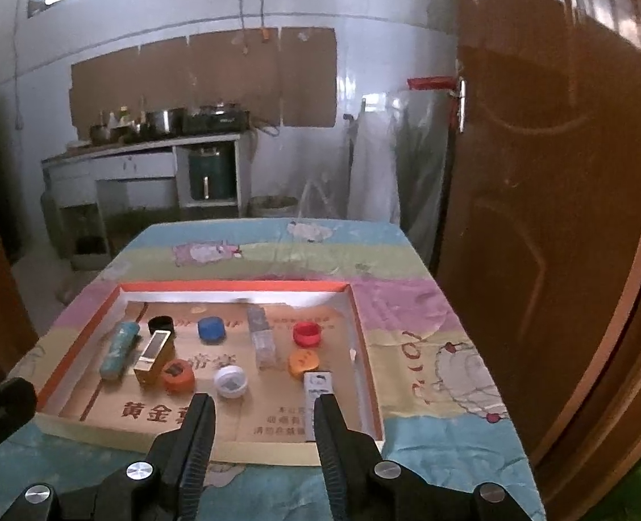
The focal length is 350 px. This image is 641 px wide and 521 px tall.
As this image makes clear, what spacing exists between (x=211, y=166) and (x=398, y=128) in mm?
1070

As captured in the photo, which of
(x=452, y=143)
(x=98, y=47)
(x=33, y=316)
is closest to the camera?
(x=452, y=143)

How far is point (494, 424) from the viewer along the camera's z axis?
274 mm

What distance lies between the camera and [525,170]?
0.67 m

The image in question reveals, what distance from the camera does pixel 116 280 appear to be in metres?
0.48

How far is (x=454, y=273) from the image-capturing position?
1114 millimetres

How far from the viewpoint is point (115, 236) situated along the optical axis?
1.85 meters

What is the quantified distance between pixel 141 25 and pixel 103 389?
7.864 feet

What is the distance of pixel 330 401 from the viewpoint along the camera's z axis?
110 mm

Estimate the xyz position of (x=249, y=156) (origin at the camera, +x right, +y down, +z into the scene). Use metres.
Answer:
(-0.419, -0.654, 2.094)

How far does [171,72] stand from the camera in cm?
186.9

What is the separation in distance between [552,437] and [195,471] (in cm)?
69.1

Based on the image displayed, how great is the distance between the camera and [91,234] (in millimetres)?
1827

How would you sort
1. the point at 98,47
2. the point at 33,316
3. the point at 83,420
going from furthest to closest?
the point at 98,47 → the point at 33,316 → the point at 83,420

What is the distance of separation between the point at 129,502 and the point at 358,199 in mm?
1594

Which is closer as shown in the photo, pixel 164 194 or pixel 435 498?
pixel 435 498

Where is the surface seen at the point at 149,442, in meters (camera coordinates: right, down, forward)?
(-0.126, 0.135, 0.215)

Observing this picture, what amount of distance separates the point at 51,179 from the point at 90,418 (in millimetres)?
2017

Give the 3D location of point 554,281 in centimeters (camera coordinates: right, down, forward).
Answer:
(44.9, 2.1, 56.2)

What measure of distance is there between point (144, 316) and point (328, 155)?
1934mm

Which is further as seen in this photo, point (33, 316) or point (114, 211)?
point (114, 211)

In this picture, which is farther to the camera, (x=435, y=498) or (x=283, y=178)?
(x=283, y=178)

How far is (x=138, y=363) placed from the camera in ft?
0.95
